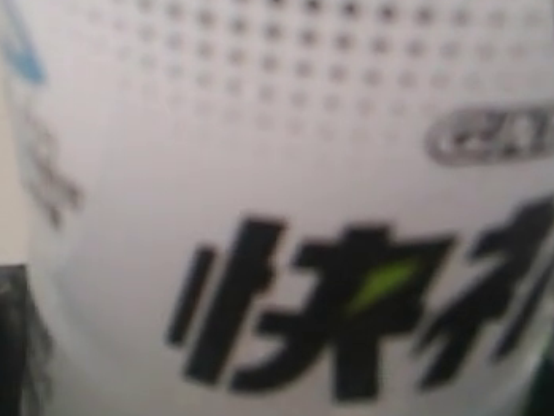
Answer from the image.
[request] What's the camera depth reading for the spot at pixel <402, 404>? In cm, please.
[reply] 7
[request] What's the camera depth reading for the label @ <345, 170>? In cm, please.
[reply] 5
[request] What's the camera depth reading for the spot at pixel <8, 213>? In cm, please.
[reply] 20
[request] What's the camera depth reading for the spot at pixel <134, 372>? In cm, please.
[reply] 6
